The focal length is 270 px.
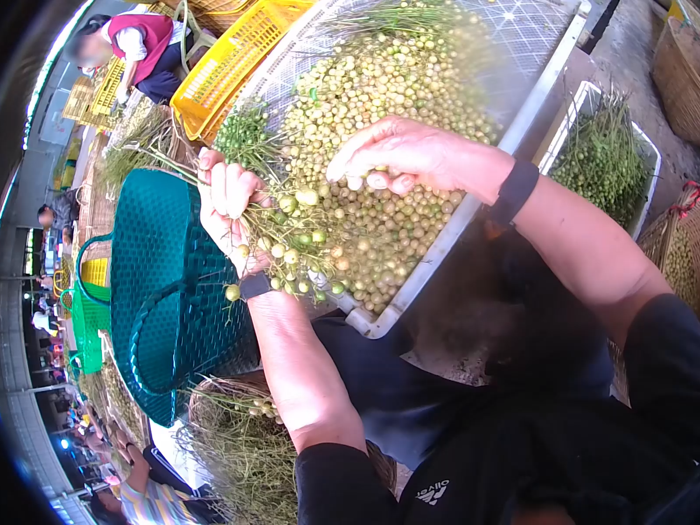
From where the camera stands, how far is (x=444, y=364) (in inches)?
26.19

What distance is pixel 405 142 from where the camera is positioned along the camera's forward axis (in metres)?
0.20

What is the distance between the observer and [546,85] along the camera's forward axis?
259 millimetres

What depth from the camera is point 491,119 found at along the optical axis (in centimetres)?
33.4

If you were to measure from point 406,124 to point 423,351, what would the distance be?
0.63 metres

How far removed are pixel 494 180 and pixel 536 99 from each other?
24.8 centimetres

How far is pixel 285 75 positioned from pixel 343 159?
0.44m

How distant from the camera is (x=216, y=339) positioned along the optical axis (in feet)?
1.89

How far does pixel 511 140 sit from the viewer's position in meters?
0.30

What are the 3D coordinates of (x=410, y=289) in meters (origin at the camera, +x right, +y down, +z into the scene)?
(0.085, 0.039, 0.373)

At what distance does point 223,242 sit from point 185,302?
285 millimetres

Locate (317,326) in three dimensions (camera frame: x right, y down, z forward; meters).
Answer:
(-0.047, 0.092, 0.379)

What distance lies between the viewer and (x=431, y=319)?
694 mm

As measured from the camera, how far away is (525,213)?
0.19 metres

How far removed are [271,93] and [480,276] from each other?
0.69m

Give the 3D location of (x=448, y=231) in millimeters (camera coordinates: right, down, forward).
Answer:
(133, -43, 347)

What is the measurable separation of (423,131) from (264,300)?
227 millimetres

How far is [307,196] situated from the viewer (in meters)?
0.44
